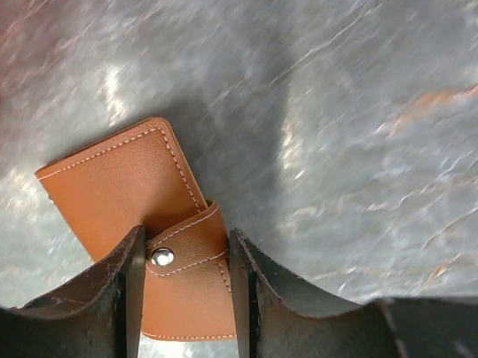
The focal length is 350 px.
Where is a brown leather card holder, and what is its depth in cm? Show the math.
Position in the image: (132, 179)
Edge pixels: (98, 142), (217, 339)
Span in the image = sqrt((217 - 98)^2 + (339 - 142)^2) = 230 px
Physical span: about 11.2 cm
Depth = focal length * physical span / span in the image = 350 * 11.2 / 230 = 17.0 cm
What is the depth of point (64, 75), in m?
0.155
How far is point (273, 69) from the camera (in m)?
0.143
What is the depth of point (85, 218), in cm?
17.3
